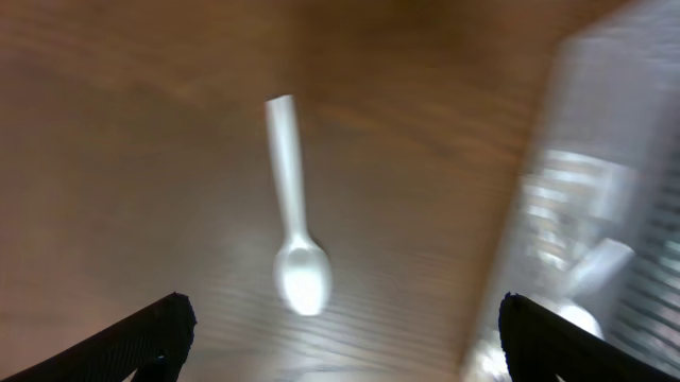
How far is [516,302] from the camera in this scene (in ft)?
0.285

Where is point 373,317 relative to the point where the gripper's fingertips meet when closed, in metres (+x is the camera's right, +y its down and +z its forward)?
(0.025, 0.067, 0.179)

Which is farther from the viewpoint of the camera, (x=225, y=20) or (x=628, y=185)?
(x=628, y=185)

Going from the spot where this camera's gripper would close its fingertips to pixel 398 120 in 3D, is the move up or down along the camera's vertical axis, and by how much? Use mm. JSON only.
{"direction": "up", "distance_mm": 86}

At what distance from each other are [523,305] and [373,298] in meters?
0.196

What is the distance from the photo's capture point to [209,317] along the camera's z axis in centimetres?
26.7

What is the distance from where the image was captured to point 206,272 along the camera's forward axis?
0.261 m

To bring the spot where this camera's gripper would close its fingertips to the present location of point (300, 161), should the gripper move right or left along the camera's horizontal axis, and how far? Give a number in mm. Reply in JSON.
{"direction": "left", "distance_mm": 30}

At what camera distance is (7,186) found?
24.4cm

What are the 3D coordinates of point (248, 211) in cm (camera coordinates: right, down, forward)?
(-7.0, 1.5, 25.6)

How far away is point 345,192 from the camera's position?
257mm

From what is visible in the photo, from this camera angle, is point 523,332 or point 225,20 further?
point 225,20

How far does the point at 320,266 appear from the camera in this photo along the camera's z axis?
0.264 m

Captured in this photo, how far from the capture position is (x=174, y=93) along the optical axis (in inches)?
9.46

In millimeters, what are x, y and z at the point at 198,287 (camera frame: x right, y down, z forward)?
(-110, 73, 262)

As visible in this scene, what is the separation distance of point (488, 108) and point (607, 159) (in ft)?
0.338

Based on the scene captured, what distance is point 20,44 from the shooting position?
0.230 metres

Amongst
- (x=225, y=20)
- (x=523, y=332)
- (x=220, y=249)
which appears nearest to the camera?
(x=523, y=332)

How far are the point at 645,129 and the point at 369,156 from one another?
21.2 centimetres

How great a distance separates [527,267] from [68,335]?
14.24 inches

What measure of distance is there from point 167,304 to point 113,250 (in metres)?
0.214

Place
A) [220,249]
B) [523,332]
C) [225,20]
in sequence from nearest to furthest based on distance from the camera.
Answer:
[523,332]
[225,20]
[220,249]

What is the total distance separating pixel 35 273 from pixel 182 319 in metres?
0.250

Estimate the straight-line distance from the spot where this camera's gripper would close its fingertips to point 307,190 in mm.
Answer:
166

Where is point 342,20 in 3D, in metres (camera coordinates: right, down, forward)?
(0.000, -0.119, 0.239)

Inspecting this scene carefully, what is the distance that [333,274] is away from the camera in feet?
0.873

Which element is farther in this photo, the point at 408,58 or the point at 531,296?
the point at 531,296
